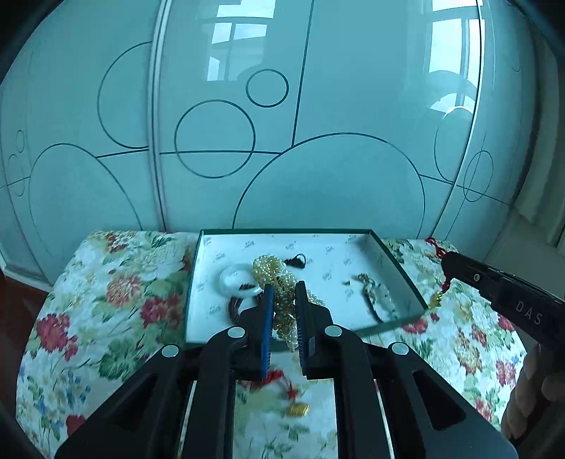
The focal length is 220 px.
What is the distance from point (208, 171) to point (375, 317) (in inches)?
14.98

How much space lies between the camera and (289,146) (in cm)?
37.0

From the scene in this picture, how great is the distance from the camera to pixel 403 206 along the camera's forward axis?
478mm

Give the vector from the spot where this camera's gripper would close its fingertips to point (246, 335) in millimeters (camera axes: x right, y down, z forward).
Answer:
(-15, 3, -54)

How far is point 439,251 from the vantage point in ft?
1.499

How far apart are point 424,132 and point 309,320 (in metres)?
0.492

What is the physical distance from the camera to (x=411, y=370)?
52 millimetres

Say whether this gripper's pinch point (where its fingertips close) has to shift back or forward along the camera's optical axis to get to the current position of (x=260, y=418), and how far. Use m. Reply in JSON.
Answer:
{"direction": "forward", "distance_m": 0.031}

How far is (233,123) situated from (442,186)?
531 millimetres

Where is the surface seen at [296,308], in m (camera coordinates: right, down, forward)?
(0.005, 0.035, 0.101)

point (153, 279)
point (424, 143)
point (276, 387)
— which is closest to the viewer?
point (276, 387)

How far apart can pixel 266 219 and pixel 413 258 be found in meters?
0.335

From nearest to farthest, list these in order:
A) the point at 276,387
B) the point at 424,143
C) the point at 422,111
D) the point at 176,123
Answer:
the point at 276,387
the point at 176,123
the point at 422,111
the point at 424,143

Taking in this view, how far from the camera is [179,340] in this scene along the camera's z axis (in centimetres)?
22.0

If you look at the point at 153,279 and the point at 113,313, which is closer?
the point at 113,313

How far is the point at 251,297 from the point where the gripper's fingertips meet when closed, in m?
0.175

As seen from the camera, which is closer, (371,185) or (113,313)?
(113,313)

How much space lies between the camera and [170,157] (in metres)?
0.347

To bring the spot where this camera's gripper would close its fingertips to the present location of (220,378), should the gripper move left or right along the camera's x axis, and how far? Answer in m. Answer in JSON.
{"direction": "left", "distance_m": 0.019}

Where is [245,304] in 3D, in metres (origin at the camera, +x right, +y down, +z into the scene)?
(-0.053, 0.092, 0.281)

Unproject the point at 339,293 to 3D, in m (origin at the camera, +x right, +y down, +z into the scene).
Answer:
(0.085, 0.088, 0.319)

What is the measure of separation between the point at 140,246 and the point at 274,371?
32.5cm

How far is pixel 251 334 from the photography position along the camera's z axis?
0.079 m

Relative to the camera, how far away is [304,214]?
456 mm

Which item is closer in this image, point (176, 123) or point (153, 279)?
point (153, 279)

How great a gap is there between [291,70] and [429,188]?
0.430 meters

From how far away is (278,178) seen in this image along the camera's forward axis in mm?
404
